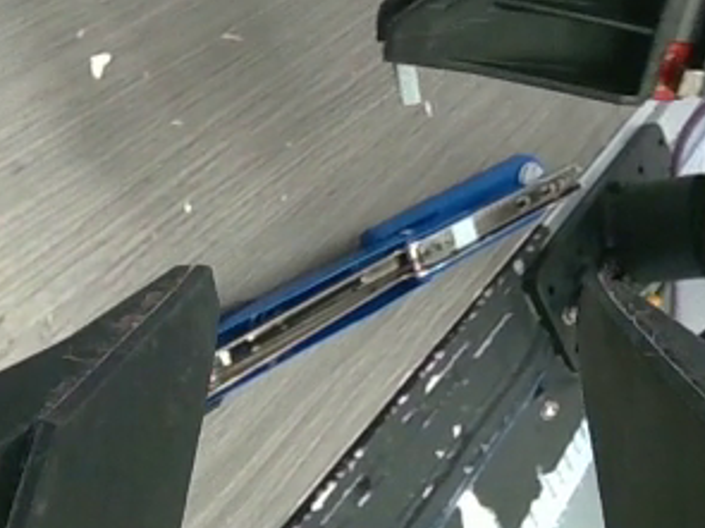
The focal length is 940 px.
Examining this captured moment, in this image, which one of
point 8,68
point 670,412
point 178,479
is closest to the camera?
point 670,412

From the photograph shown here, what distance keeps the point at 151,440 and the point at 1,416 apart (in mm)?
25

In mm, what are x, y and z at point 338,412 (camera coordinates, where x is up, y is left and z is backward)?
(-63, 6, -413)

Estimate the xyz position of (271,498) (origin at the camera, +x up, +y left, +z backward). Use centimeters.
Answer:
(-9.2, 3.2, -38.3)

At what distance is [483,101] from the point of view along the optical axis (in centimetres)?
50.9

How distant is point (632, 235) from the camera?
547 mm

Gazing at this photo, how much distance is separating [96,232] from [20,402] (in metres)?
0.254

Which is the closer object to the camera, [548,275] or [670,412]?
[670,412]

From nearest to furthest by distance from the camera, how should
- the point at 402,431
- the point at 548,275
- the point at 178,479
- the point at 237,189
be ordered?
the point at 178,479
the point at 237,189
the point at 402,431
the point at 548,275

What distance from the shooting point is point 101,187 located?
34.1cm

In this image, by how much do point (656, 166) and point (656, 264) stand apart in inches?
4.02

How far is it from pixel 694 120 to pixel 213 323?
599 mm

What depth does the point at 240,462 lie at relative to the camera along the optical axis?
1.228 feet

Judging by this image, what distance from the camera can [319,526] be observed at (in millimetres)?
400

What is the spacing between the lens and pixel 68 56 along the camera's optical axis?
33.6 cm

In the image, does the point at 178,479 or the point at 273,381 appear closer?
the point at 178,479

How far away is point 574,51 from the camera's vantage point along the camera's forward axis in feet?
0.909

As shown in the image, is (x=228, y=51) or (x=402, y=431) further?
(x=402, y=431)

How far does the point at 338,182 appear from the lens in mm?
426

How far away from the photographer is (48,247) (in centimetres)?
32.6

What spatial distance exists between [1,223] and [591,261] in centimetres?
35.1

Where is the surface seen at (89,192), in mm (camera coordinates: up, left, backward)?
(26, 93, -338)

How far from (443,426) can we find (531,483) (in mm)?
75
